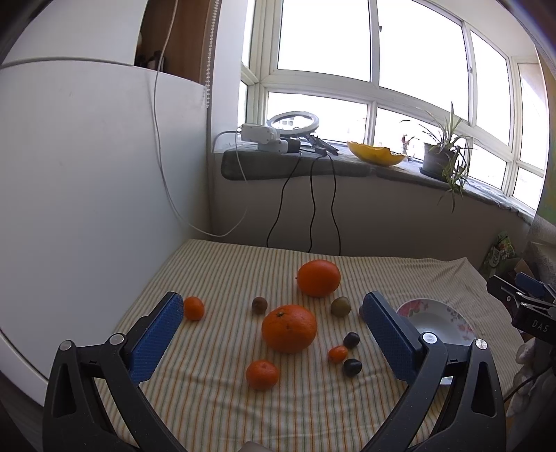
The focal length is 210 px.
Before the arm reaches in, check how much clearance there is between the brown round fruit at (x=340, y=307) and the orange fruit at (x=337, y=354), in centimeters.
7.2cm

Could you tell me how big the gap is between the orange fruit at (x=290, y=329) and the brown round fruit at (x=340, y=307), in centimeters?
6.9cm

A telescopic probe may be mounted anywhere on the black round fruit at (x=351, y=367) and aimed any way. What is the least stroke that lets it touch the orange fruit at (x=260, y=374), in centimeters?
8.4cm

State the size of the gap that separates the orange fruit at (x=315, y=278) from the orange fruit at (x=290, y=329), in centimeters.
7.1cm

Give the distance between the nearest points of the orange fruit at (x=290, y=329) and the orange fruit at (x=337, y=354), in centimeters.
2.8cm

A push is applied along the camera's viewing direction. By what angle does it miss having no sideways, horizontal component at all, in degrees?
64 degrees

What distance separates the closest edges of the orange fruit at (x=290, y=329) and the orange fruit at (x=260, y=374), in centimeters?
2.4cm

